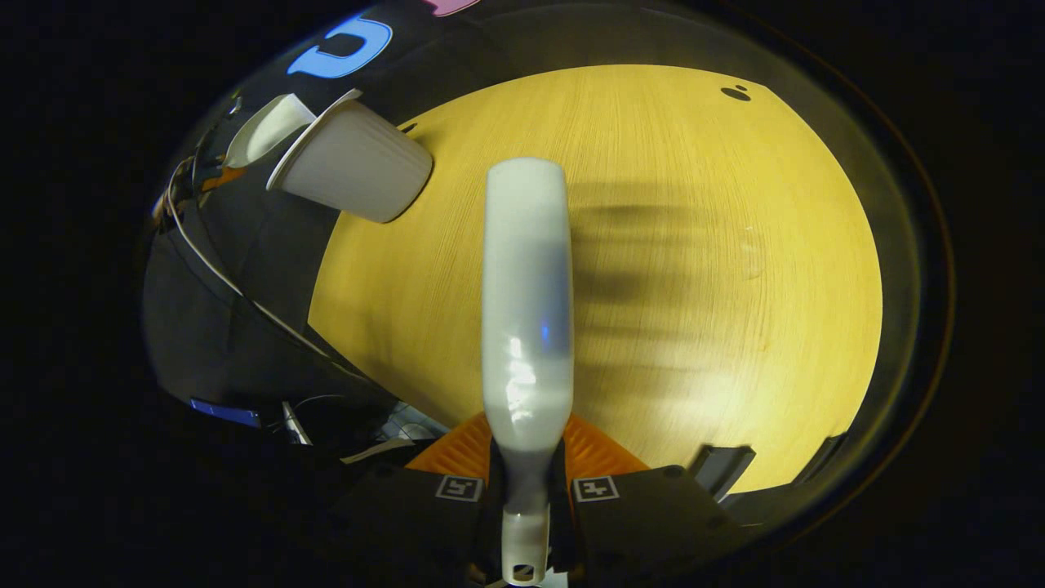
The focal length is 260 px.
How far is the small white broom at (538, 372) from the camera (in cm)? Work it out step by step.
Real size ≈ 3.5 cm
Opposite edges: (482, 372), (573, 372)
Size in pixels = 573 - 482 = 91 px
Depth = focal length × real size / size in pixels = 260 × 3.5 / 91 = 10.0 cm
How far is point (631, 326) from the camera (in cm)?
21.8
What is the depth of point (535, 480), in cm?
8.9
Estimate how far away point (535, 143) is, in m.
0.303
